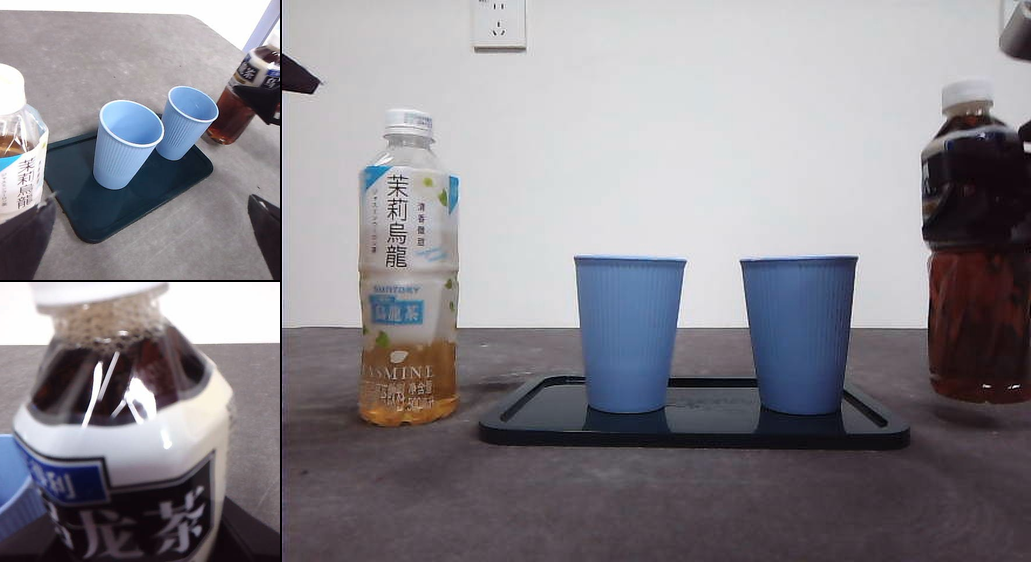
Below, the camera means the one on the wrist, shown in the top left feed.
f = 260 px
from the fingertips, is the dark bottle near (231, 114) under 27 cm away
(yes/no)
No
